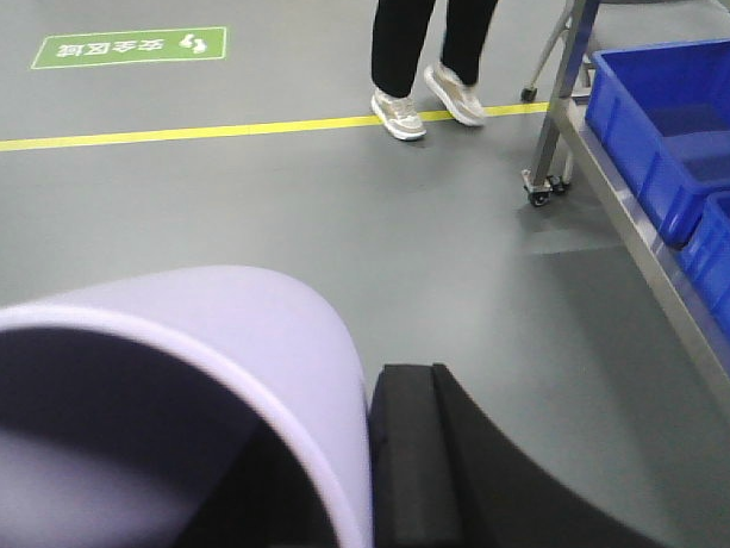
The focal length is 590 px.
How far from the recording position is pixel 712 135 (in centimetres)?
135.9

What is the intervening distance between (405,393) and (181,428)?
0.073 metres

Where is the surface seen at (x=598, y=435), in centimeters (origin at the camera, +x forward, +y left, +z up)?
(130.9, -50.6, -35.0)

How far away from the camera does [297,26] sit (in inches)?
99.19

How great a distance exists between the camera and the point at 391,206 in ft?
5.798

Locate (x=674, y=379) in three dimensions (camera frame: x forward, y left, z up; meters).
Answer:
(1.402, -0.720, -0.245)

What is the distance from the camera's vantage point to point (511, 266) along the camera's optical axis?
1618mm

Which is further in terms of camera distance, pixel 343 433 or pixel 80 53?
pixel 80 53

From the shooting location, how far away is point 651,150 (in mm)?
1146

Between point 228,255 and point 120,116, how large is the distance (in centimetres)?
83.5

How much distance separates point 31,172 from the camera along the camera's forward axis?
188.2cm

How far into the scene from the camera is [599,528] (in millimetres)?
66

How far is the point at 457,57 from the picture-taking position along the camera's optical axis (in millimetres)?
1889

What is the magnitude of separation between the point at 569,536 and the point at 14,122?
7.971 feet

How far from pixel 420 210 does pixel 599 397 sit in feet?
2.345

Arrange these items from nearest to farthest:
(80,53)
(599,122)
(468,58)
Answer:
(599,122), (468,58), (80,53)

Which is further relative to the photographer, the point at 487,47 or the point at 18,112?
the point at 487,47

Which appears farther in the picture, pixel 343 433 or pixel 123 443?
pixel 123 443

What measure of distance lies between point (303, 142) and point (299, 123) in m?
0.112

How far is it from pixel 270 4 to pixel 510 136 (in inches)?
53.89

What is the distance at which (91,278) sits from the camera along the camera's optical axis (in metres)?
1.582

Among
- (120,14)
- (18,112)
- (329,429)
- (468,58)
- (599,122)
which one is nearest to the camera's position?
(329,429)

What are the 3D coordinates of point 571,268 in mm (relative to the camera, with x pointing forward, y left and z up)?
(1615, -560, 16)
